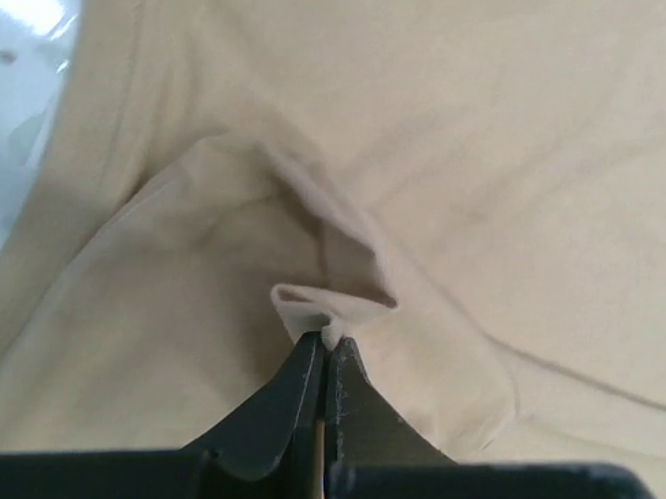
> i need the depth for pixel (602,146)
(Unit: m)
Around 0.272m.
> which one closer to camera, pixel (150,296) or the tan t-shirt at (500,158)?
That's pixel (150,296).
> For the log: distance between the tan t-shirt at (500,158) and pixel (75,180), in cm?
Estimated: 17.7cm.
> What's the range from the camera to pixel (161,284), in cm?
19.3cm or so.
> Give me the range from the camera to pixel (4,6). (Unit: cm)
Approximately 15.7cm.
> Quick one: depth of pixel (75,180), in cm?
About 17.5cm.
